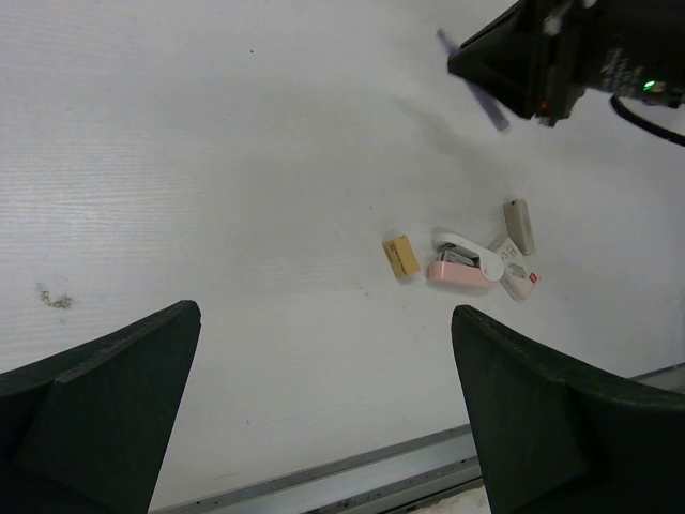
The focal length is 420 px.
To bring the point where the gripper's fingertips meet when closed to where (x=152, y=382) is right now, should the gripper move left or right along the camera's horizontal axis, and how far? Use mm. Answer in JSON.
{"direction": "left", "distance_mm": 45}

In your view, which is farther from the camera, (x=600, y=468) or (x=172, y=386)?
(x=172, y=386)

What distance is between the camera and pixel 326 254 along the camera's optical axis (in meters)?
0.33

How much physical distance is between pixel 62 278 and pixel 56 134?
0.315ft

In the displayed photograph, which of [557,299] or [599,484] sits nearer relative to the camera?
[599,484]

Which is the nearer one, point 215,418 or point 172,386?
point 172,386

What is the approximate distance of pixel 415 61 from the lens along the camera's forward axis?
395 millimetres

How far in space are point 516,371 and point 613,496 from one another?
33mm

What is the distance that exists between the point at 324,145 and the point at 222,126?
83mm

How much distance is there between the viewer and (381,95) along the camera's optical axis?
1.230 ft

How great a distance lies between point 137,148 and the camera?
29.1cm

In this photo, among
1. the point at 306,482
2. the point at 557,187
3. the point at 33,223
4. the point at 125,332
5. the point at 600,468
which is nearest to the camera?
the point at 600,468

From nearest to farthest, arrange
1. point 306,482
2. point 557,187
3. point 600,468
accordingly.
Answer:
1. point 600,468
2. point 306,482
3. point 557,187

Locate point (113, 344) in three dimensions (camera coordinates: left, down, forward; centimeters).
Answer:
(5.4, 2.0, 10.1)

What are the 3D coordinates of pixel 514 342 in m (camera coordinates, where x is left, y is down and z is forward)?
(-0.044, 0.020, 0.105)

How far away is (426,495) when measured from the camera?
0.34m

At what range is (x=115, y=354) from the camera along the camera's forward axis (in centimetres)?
9.5

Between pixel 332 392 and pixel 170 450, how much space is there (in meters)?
0.12

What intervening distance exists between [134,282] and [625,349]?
0.49 m

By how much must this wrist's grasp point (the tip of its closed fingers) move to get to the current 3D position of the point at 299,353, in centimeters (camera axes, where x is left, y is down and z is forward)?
(2.3, 5.0, 16.4)

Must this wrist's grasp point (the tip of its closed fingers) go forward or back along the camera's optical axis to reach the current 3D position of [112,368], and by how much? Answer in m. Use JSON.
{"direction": "back", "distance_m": 0.055}

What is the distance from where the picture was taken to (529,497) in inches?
3.51

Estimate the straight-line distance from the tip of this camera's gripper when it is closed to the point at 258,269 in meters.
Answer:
0.17

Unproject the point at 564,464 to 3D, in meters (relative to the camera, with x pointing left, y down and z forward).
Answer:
(-0.041, 0.036, 0.075)

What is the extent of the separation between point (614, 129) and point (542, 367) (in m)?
0.53

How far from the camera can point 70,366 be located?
8.7 cm

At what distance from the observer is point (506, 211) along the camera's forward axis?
40.7 centimetres
